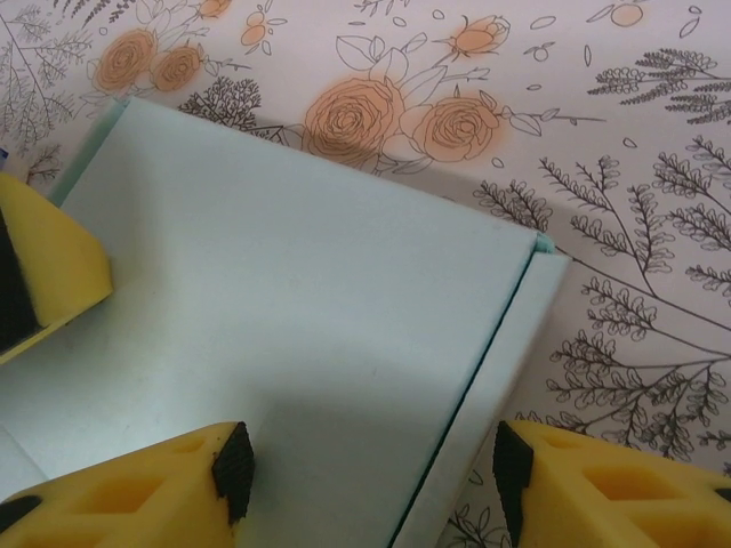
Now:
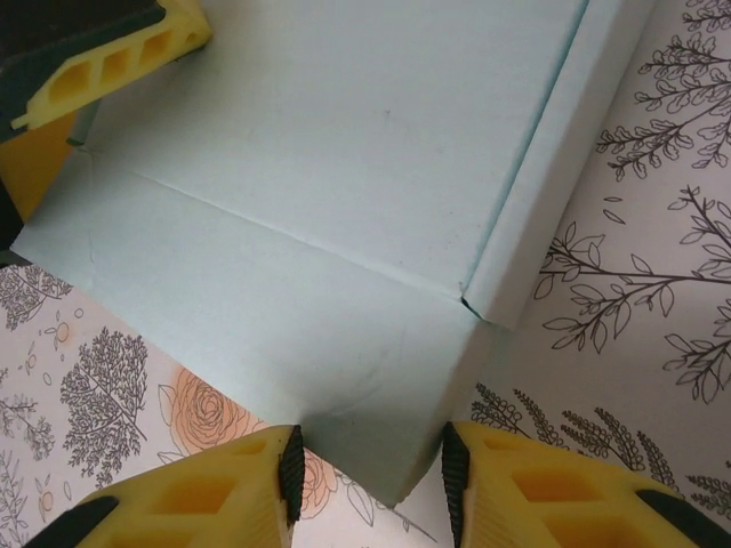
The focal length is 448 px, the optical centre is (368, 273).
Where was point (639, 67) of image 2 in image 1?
[550, 354]
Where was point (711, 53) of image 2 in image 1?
[611, 355]
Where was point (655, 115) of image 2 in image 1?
[564, 408]
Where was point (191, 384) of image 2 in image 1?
out of view
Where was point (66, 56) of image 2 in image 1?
moved
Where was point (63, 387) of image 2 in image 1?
out of view
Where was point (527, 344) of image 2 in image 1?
out of view
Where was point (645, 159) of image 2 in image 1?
hidden
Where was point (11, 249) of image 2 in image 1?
out of view
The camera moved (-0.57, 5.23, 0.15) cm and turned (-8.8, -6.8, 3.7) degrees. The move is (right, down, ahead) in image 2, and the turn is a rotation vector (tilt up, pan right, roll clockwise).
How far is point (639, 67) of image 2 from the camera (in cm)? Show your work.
Match in image 1: (550, 354)
Lens distortion: small
With the camera's turn undone = (550, 354) rotated by (8.8, 6.8, -3.7) degrees = (615, 273)
Disparity in y = 273 - 67 = 206 px
Pixels from centre = 273 - 273 = 0 px
Depth = (focal length * move down - pixels from centre * move ahead) / disparity = (448 * 5.23 - 0 * 0.15) / 206 = (2343.04 - 0) / 206 = 2343.04 / 206 = 11.4 cm
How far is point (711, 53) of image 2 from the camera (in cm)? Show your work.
Match in image 1: (611, 355)
Lens distortion: small
With the camera's turn undone = (611, 355) rotated by (8.8, 6.8, -3.7) degrees = (684, 270)
Disparity in y = 270 - 53 = 217 px
Pixels from centre = 270 - 273 = -3 px
Depth = (focal length * move down - pixels from centre * move ahead) / disparity = (448 * 5.23 - (-3) * 0.15) / 217 = (2343.04 - (-0.45)) / 217 = 2343.49 / 217 = 10.8 cm
